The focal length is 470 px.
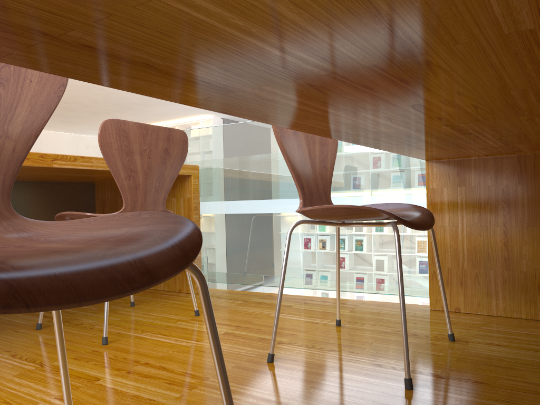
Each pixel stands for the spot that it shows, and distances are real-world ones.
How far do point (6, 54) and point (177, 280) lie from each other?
6.17ft

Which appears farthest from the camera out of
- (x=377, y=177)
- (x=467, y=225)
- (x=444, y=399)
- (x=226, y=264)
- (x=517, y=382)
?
(x=226, y=264)

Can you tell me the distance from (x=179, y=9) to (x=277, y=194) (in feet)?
5.80

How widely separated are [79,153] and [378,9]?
12.6 meters

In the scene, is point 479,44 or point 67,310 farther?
point 67,310

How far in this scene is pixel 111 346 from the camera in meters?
1.39

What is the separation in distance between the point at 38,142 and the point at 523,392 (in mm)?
11850

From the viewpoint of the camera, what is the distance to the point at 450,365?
1151mm

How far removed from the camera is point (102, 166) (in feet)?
5.82

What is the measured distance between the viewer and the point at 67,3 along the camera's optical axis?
0.34 meters

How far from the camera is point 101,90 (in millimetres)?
7980

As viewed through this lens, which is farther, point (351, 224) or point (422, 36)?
point (351, 224)

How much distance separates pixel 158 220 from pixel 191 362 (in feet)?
2.48

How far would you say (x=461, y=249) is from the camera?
168 centimetres

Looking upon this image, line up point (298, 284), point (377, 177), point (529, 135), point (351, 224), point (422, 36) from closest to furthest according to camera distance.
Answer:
1. point (422, 36)
2. point (529, 135)
3. point (351, 224)
4. point (377, 177)
5. point (298, 284)

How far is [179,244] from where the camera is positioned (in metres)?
0.49

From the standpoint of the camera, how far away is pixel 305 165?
1.34 meters

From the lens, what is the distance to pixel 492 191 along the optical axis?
1.62 metres

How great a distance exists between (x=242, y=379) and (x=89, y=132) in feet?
38.2

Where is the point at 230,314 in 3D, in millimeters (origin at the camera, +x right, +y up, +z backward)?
(-148, -421, -1758)

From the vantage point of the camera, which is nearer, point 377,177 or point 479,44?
point 479,44

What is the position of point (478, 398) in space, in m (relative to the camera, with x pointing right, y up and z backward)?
(0.43, -0.40, -0.96)

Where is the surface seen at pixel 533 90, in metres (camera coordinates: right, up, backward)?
(0.37, 0.16, -0.65)
